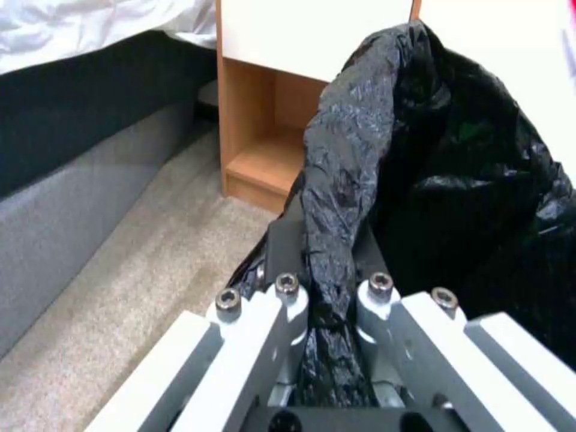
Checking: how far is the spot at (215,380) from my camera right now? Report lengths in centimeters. 6.4 centimeters.
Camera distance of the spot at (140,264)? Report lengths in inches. 23.5 inches.
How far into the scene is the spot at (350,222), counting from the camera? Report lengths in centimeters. 10.5 centimeters.
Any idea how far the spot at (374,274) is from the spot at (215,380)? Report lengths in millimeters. 55 millimeters.
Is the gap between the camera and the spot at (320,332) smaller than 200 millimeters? Yes.
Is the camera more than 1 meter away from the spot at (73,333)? No.
